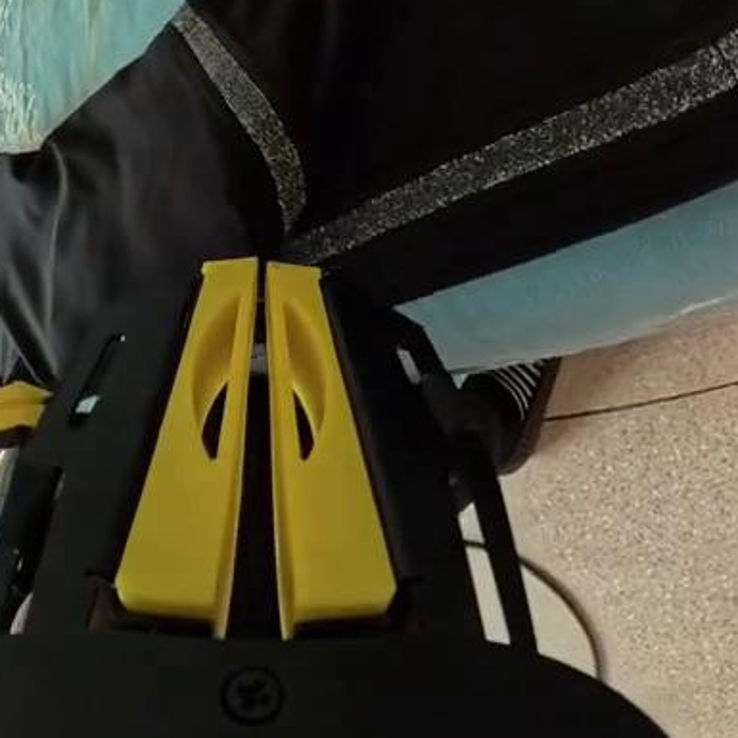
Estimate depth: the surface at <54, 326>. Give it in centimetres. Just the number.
44.3
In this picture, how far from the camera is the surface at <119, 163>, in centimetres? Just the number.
34.8
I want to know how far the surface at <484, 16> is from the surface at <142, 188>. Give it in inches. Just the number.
9.8
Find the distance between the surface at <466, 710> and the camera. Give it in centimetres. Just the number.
5.2
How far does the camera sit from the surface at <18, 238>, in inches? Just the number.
18.5
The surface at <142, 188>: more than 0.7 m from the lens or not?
no
